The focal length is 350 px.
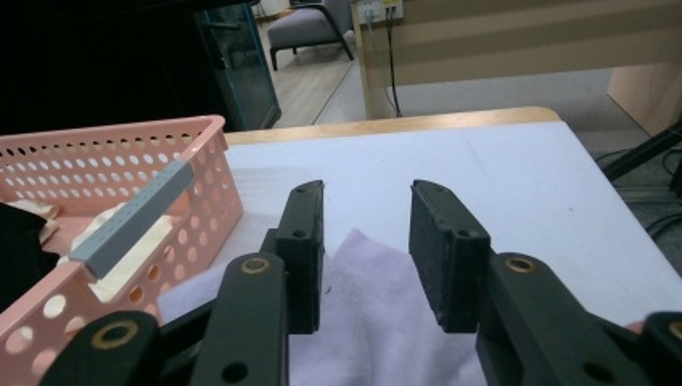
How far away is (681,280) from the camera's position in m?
0.18

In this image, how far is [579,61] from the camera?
1.26 m

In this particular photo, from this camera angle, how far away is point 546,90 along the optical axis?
189.6 cm

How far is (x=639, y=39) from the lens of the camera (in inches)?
46.65

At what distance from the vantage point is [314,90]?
258.4 centimetres

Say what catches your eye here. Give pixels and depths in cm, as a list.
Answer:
- cloth [370,320]: 17.8 cm

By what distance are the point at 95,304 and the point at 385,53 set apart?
138.3 cm

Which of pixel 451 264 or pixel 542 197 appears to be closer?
pixel 451 264

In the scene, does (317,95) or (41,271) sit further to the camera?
(317,95)

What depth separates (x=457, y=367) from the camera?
0.484 ft

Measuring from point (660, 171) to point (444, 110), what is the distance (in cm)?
99.0

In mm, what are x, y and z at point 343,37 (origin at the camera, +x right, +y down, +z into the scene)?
(27, -1351, 3044)

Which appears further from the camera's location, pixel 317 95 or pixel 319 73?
pixel 319 73

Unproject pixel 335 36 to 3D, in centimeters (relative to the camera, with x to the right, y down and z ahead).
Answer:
(-4.3, -135.9, 302.9)

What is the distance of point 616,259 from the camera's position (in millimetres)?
193

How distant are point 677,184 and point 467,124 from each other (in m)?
1.16

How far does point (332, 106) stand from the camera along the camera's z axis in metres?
2.23

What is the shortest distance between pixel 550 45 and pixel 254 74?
1.35m
